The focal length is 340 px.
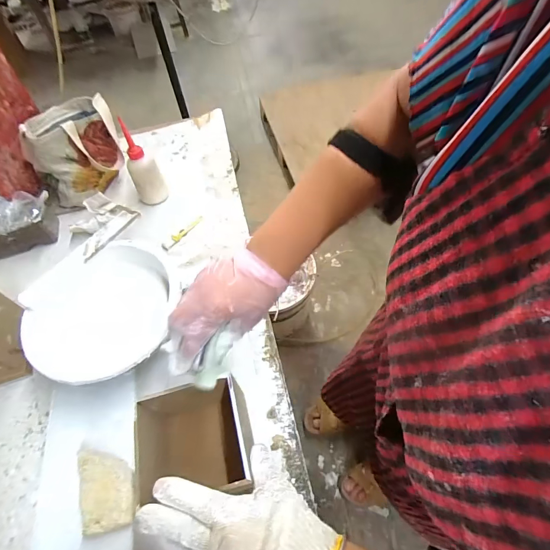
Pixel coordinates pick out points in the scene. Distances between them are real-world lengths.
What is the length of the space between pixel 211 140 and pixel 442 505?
813 millimetres

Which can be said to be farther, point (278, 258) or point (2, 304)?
point (2, 304)

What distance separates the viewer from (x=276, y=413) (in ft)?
1.533

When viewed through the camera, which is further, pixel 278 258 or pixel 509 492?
pixel 278 258

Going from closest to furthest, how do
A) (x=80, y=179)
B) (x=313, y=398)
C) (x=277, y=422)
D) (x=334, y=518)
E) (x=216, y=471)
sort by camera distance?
1. (x=216, y=471)
2. (x=277, y=422)
3. (x=80, y=179)
4. (x=334, y=518)
5. (x=313, y=398)

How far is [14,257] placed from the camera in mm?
681

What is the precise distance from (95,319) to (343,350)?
35.21 inches

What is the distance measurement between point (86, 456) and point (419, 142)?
51.0cm

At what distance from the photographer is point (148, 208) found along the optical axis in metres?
0.714

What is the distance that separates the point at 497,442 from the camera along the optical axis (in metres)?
0.150

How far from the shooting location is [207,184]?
0.739 m

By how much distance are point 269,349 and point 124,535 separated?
28.4 cm

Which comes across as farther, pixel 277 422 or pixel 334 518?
pixel 334 518

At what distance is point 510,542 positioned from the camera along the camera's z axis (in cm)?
15.0

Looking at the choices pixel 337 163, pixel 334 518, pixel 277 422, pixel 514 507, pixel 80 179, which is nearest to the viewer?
pixel 514 507

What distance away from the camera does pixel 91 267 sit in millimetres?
530

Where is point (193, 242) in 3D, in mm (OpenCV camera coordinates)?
(-158, -63, 654)

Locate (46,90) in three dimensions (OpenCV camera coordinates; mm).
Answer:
(-1469, -1188, 2176)

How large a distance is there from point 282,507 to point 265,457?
0.208 ft

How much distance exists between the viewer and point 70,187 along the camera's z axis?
2.287 feet

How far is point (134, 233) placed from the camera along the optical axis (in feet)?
2.145

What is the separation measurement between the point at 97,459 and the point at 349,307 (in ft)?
3.371

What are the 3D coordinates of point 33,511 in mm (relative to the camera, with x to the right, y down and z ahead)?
(-306, 299, 429)
